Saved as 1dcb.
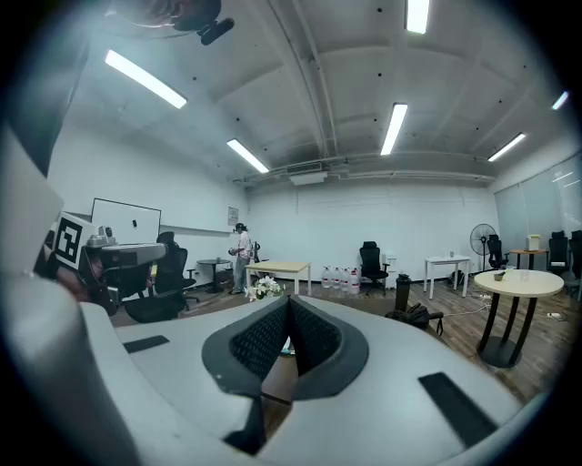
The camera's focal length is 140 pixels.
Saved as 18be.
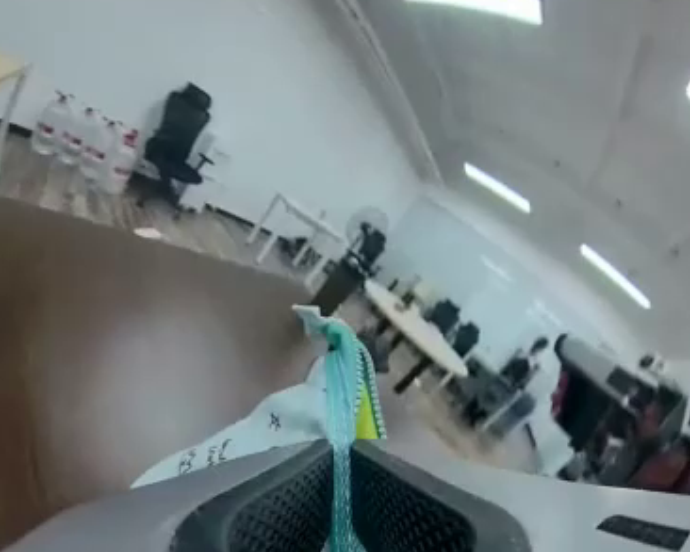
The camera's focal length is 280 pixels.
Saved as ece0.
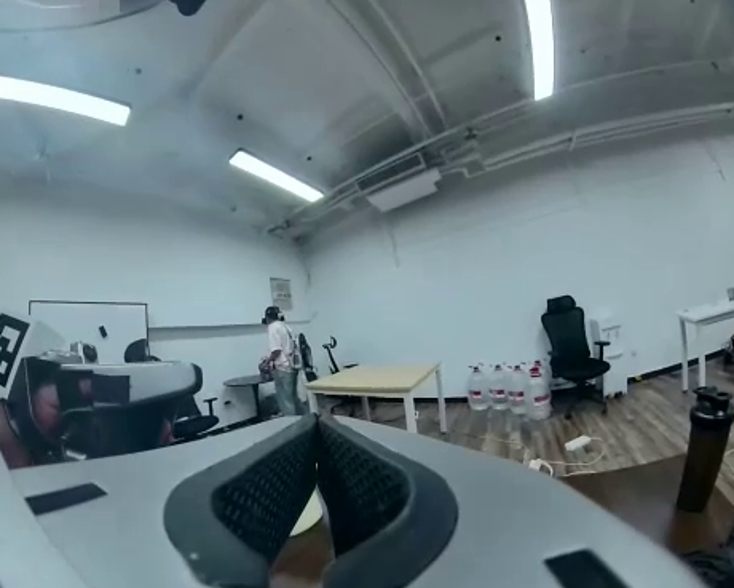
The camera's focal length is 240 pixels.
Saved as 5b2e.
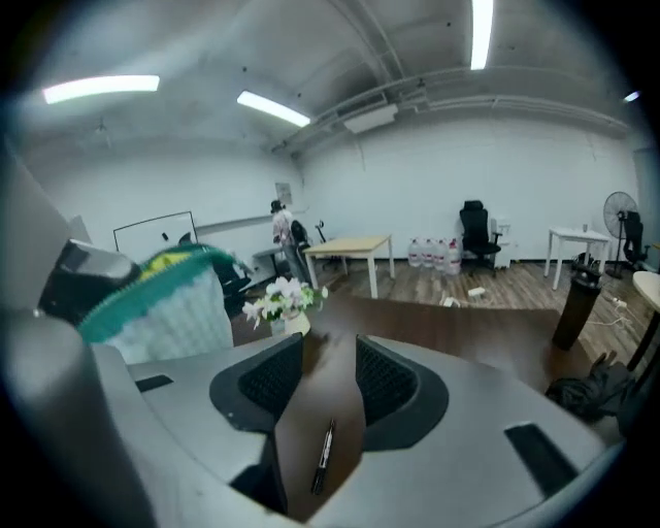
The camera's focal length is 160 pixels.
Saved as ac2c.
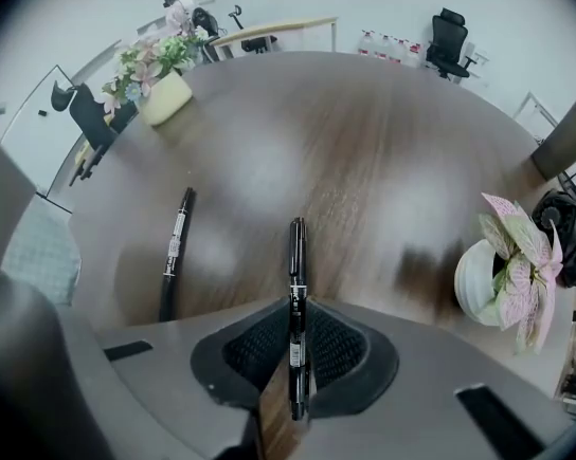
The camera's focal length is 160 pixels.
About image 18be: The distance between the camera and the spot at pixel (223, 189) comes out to 3.35 meters.
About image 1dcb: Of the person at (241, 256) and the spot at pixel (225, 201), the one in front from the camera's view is the person at (241, 256).
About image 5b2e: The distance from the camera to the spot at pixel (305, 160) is 3.69 meters.
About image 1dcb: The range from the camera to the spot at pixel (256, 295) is 0.74 meters.
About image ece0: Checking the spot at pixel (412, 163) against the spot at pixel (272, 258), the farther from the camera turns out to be the spot at pixel (272, 258).
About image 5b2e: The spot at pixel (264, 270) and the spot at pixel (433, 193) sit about 3.75 meters from each other.
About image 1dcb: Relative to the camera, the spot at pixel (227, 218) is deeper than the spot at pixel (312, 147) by 0.69 meters.
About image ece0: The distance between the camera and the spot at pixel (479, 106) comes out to 2.61 meters.
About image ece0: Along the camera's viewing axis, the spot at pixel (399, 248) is 3.62 meters out.
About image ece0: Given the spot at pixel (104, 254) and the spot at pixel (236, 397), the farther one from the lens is the spot at pixel (236, 397).
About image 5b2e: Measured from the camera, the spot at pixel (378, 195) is 2.99 meters away.
